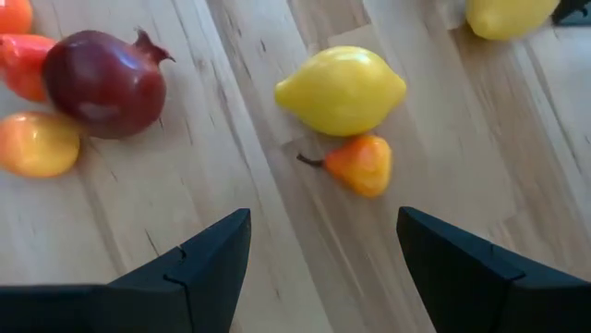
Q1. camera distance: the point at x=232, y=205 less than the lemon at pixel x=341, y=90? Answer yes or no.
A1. no

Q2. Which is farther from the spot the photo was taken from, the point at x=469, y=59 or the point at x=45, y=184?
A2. the point at x=469, y=59

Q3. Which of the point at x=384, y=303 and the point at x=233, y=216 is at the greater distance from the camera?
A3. the point at x=384, y=303

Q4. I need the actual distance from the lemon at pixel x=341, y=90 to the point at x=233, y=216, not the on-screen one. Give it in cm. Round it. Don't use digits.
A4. eight centimetres

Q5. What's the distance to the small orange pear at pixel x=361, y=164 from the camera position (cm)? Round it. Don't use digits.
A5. fifteen centimetres

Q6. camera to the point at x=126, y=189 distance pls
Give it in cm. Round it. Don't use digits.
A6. sixteen centimetres

